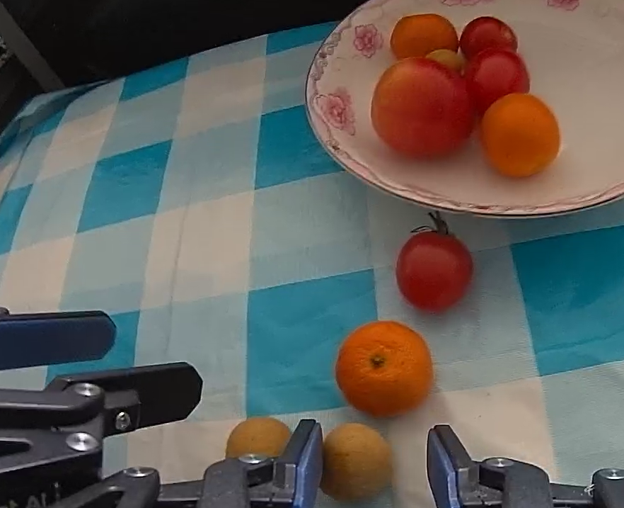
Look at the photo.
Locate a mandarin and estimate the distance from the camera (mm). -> (384, 368), 161 millimetres
